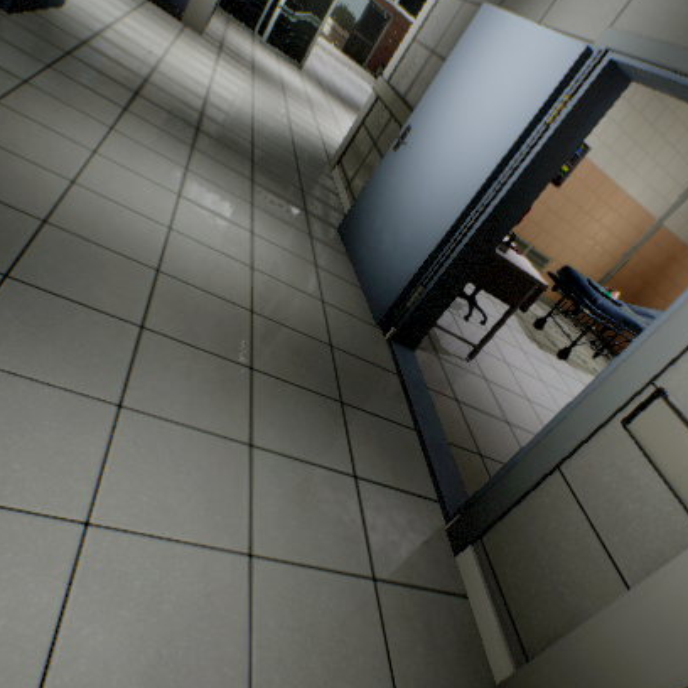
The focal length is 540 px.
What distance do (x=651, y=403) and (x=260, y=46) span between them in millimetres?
10878

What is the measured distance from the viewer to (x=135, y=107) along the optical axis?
4378 millimetres

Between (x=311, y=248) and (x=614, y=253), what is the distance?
213 inches

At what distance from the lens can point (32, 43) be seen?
4.18m

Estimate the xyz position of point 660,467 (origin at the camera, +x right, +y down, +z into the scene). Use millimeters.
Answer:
(1035, 405, 1646)

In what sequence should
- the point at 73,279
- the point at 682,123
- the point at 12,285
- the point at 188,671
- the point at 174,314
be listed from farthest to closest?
1. the point at 682,123
2. the point at 174,314
3. the point at 73,279
4. the point at 12,285
5. the point at 188,671

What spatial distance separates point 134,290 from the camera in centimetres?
257

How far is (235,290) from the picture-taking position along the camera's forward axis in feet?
10.1

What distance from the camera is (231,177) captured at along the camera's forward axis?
439cm

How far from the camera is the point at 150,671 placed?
1379 millimetres

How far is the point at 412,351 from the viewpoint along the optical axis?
147 inches

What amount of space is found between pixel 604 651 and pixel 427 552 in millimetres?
818

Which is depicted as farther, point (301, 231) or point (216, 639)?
point (301, 231)

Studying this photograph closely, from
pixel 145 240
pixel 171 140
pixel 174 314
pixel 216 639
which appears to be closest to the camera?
pixel 216 639

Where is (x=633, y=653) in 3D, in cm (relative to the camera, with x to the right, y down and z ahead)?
(88, 94, 152)

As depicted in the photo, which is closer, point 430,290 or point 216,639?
point 216,639

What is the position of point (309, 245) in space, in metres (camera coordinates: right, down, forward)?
(-0.24, -0.75, 4.24)

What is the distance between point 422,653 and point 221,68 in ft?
23.8

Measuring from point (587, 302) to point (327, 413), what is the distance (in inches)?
156

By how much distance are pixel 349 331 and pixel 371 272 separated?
28.2 inches

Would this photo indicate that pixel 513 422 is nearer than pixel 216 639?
No

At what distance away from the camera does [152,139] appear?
408 cm

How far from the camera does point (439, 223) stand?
3471mm
